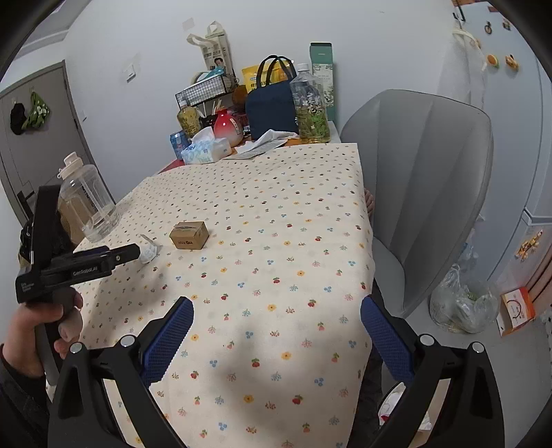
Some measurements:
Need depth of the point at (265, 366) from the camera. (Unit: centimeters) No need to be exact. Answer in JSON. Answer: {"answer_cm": 15}
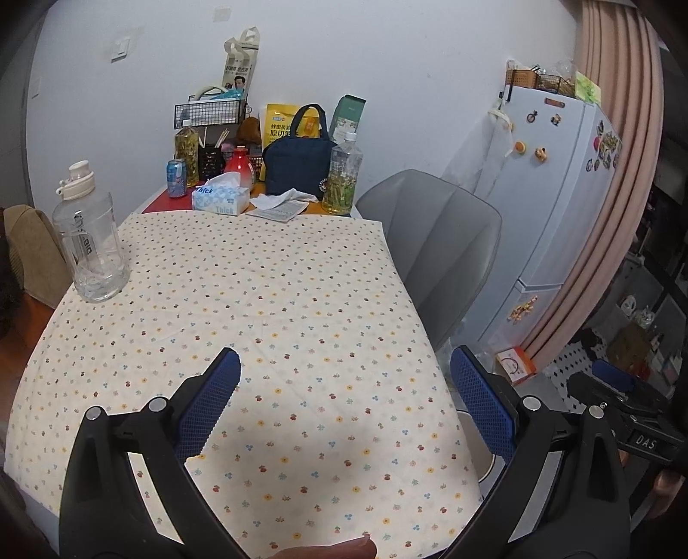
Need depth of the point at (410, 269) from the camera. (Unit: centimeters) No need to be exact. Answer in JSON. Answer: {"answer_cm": 82}
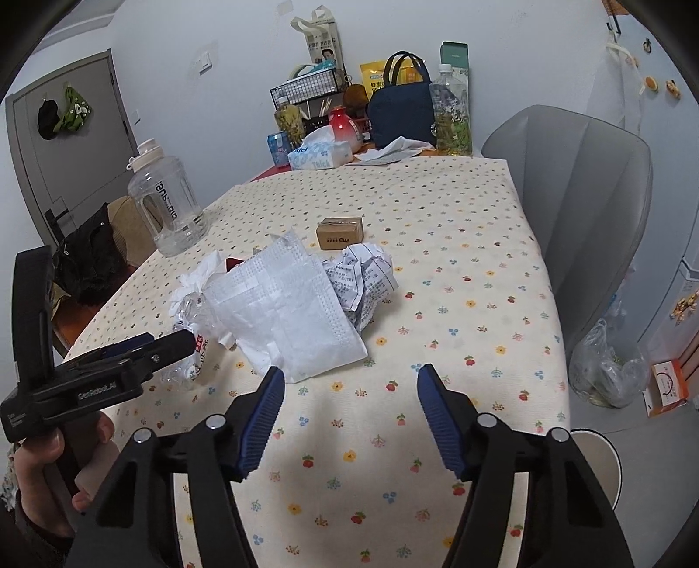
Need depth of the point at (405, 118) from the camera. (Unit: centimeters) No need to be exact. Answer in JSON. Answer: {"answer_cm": 55}
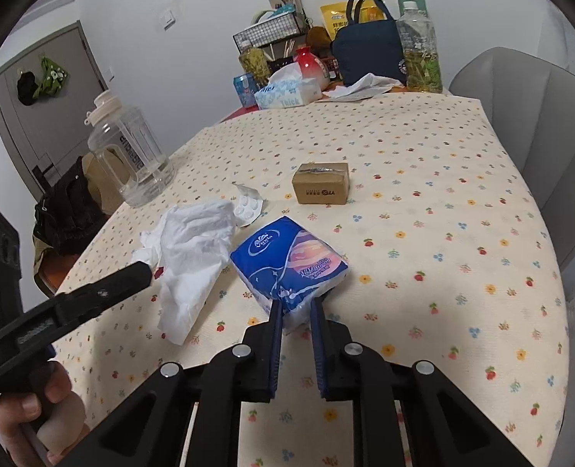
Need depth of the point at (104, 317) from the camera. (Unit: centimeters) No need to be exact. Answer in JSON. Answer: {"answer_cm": 20}
